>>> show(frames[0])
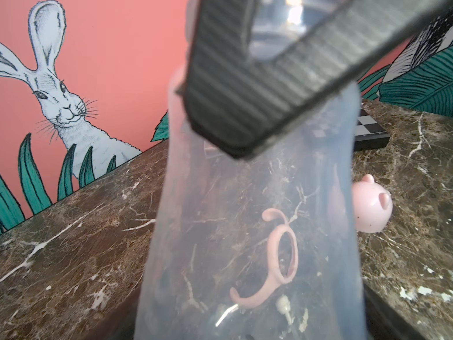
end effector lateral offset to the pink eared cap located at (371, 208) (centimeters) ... 16.7 right
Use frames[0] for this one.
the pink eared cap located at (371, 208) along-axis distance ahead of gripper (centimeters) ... 15.4
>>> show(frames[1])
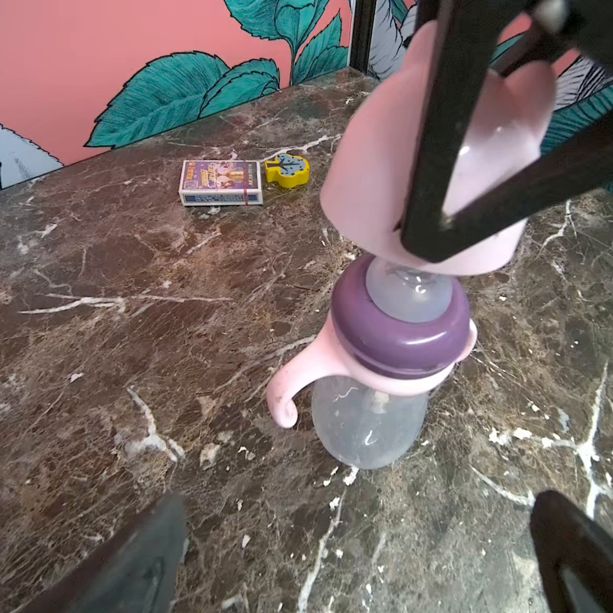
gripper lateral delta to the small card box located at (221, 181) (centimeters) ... 15.0 left
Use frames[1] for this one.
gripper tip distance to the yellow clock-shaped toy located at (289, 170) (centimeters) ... 41.4
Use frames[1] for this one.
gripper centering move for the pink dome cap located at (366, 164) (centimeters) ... 0.4 right, 7.5 up
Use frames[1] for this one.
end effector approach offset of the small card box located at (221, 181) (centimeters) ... 35.9
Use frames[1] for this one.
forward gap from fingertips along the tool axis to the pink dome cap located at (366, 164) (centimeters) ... 5.7
